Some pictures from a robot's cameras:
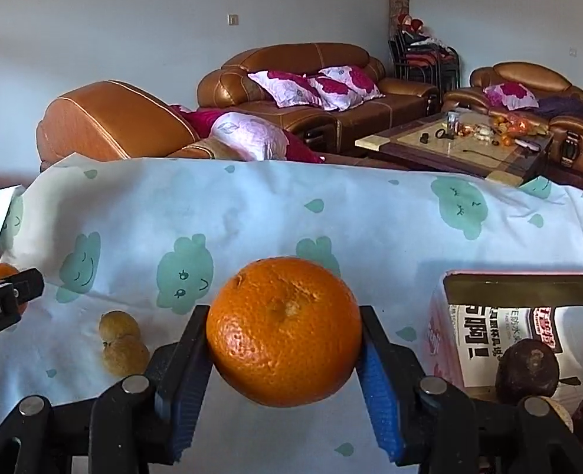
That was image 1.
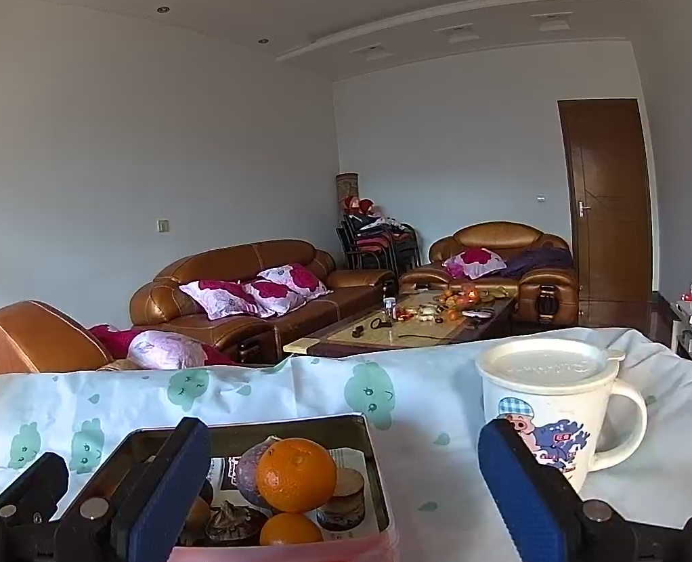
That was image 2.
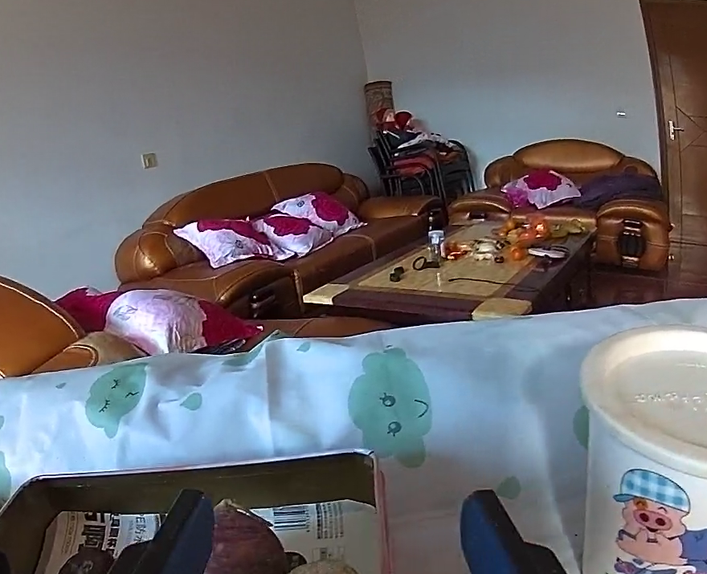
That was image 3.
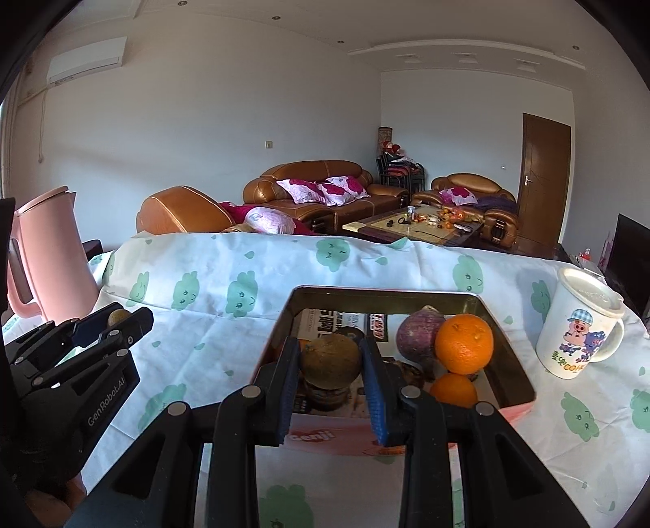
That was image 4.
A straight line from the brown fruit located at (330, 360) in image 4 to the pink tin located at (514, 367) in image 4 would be 0.16 meters long.
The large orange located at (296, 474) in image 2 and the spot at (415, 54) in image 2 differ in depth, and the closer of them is the large orange located at (296, 474) in image 2.
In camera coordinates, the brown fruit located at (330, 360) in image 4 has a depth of 0.11 meters.
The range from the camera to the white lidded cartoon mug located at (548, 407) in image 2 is 0.21 meters.
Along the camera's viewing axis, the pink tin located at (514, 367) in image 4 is 0.15 meters out.
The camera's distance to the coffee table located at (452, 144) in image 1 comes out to 1.58 meters.
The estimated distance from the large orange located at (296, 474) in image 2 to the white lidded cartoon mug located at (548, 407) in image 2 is 0.15 meters.
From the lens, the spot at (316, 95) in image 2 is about 4.59 meters away.
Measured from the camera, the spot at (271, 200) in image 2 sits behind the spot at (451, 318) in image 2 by 1.92 meters.
